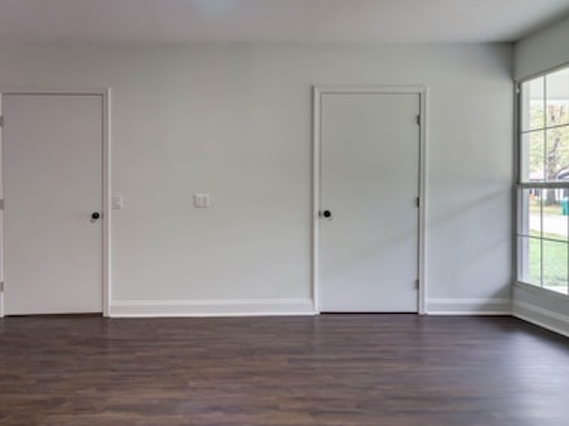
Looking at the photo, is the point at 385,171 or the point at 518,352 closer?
the point at 518,352

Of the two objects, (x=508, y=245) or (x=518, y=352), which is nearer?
(x=518, y=352)

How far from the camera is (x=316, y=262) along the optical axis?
412 cm

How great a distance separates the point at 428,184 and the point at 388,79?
1039 mm

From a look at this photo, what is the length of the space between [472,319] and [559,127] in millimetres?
1791

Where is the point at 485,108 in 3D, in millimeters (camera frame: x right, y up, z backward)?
(1840, 975, -4281)

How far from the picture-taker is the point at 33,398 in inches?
89.9

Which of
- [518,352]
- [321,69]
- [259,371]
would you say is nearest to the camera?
[259,371]

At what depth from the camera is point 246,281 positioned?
4054mm

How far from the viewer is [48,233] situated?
12.4ft

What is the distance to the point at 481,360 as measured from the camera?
3.15 metres

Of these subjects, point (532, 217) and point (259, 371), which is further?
point (532, 217)

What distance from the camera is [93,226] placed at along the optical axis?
3.82m

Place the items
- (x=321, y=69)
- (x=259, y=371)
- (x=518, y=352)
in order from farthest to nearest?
(x=321, y=69) → (x=518, y=352) → (x=259, y=371)

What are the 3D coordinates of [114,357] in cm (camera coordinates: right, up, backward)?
(-117, -99, -291)

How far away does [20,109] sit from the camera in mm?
3708

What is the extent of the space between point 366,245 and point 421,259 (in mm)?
529

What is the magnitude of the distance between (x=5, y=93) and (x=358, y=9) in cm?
309

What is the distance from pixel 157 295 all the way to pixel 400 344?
2096 millimetres

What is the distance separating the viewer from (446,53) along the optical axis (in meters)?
4.21

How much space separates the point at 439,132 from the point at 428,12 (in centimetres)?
118

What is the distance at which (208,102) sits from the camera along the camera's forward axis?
3958mm

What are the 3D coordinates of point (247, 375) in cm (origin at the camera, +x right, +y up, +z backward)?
(-24, -100, -271)
